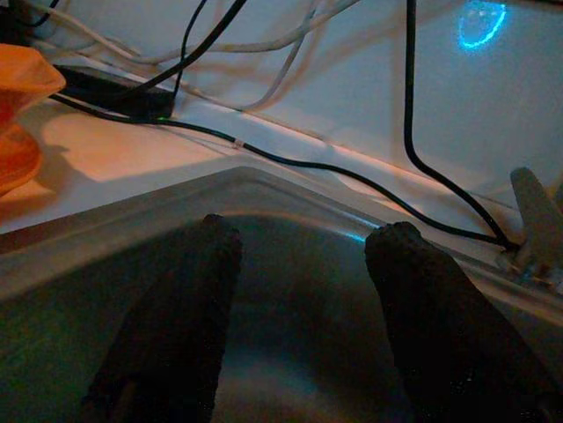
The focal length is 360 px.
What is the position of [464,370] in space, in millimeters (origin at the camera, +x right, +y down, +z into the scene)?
(31, 28, 61)

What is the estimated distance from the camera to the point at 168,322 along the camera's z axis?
62 mm

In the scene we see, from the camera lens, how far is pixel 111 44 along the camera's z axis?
1.455 feet

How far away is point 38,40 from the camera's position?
498 millimetres

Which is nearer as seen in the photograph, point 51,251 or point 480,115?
point 51,251

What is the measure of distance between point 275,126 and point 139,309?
0.350 meters

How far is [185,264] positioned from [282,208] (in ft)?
0.726

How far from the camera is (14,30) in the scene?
19.20 inches

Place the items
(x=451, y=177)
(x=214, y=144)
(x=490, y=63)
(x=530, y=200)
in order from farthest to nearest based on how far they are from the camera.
(x=214, y=144)
(x=451, y=177)
(x=490, y=63)
(x=530, y=200)

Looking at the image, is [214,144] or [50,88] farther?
[214,144]

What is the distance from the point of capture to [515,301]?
0.256 m

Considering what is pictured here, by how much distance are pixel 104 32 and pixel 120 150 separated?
244 millimetres

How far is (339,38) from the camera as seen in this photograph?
0.336 metres

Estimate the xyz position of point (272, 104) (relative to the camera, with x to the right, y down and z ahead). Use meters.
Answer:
(-0.011, -0.115, 0.395)

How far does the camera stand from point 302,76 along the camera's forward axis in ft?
1.196

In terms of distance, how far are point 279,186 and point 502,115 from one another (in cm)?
19.8

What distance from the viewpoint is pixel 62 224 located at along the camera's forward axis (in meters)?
0.189

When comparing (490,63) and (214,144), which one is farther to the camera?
(214,144)

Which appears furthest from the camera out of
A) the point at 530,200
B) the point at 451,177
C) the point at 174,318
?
the point at 451,177

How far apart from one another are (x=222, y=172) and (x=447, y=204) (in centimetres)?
21.0

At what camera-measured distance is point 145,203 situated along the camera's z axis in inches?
9.24

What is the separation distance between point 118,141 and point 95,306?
19.2 centimetres

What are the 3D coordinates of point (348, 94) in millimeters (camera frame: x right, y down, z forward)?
(66, -112, 353)
